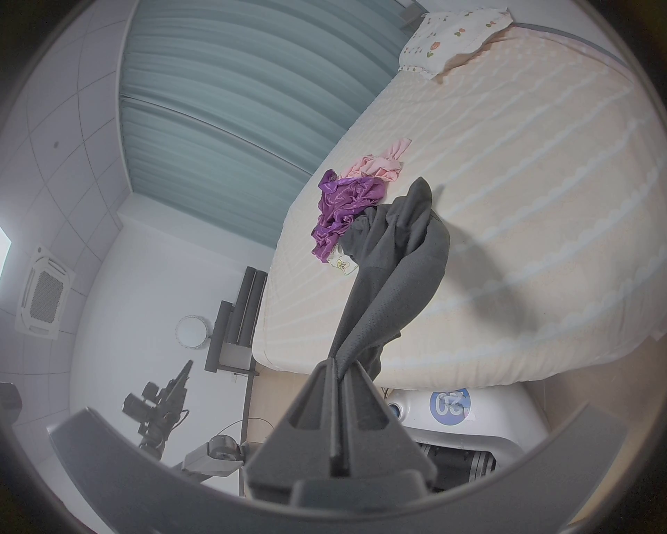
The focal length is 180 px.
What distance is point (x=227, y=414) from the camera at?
About 7 ft from the camera.

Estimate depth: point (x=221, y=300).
I'd say 8 ft.

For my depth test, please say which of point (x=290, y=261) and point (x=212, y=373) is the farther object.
point (x=212, y=373)

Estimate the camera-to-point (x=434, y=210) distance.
I'd say 1 ft.

